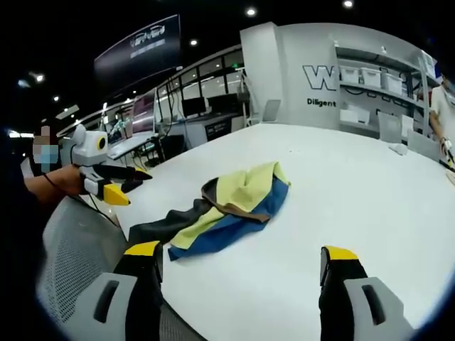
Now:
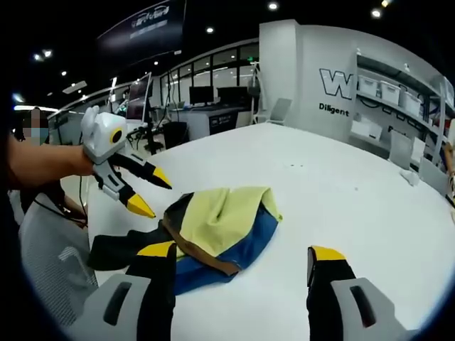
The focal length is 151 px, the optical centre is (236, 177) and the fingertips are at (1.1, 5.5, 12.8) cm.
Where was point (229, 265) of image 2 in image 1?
[260, 215]
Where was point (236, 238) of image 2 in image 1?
[262, 195]
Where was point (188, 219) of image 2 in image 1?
[220, 192]
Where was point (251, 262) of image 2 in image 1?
[275, 213]
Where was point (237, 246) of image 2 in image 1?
[263, 202]
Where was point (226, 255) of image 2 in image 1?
[256, 210]
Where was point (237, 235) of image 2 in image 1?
[262, 193]
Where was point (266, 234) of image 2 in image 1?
[281, 194]
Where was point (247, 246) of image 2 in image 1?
[270, 201]
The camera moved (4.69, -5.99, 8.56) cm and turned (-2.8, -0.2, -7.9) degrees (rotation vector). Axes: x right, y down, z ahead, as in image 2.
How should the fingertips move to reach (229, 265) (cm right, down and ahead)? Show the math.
Same point in image 1: (260, 215)
Lens distortion: too large to triangulate
Depth by eye: about 18.2 cm
Right of the camera: about -0.9 cm
Down from the camera: about 12.1 cm
From the fingertips = (right, down, depth) - fingertips = (-0.9, 12.1, 18.2) - (1.1, 5.5, 12.8) = (-2.0, 6.6, 5.4) cm
Would closing now pinch that exact spot? no
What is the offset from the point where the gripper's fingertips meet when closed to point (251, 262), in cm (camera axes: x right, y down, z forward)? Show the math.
Same point in image 1: (275, 213)
Lens distortion: too large to triangulate
Depth by eye: about 19.4 cm
Right of the camera: about 2.2 cm
Down from the camera: about 12.4 cm
From the fingertips = (right, down, depth) - fingertips = (2.2, 12.4, 19.4) - (1.1, 5.5, 12.8) = (1.1, 6.9, 6.6) cm
Would closing now pinch that exact spot? no
